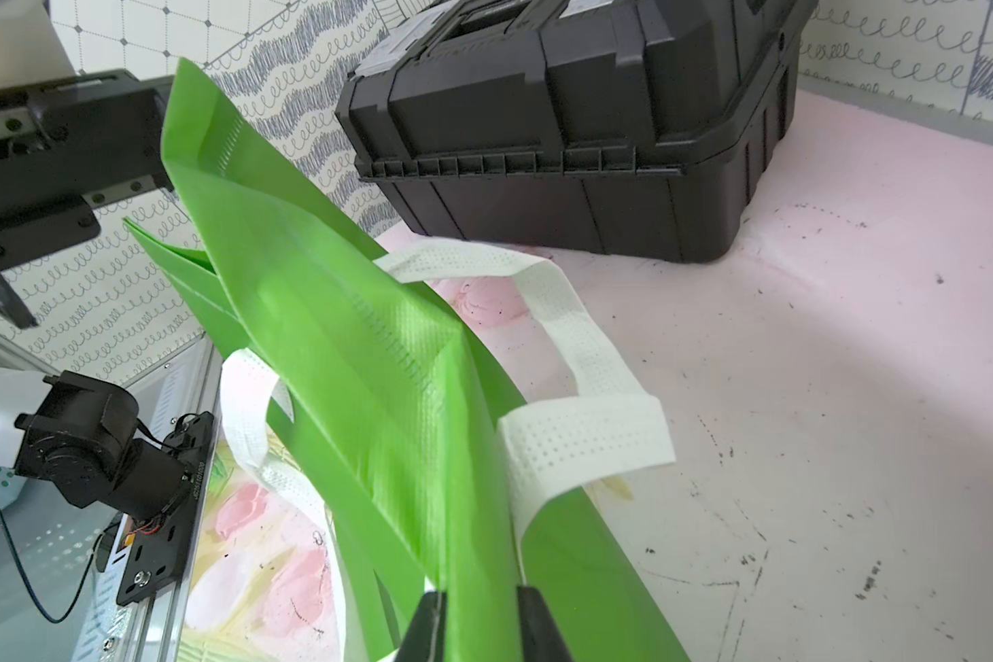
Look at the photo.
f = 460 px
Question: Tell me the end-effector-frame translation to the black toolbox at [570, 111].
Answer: 6.3 cm right, 8.6 cm up and 29.5 cm forward from the fingertips.

